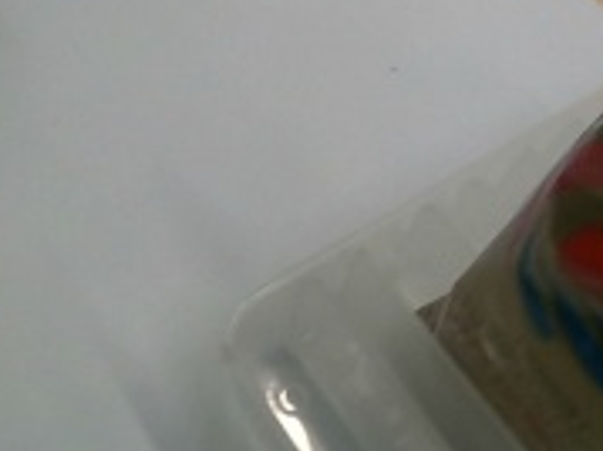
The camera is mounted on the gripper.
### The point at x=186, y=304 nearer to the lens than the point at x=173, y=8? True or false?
True

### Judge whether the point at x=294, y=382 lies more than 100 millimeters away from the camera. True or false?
True

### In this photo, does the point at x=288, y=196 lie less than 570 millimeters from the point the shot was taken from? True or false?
True

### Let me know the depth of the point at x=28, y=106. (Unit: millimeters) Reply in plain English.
Roughly 342 millimeters from the viewpoint.

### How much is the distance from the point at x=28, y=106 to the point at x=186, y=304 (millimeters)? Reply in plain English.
~129 millimeters

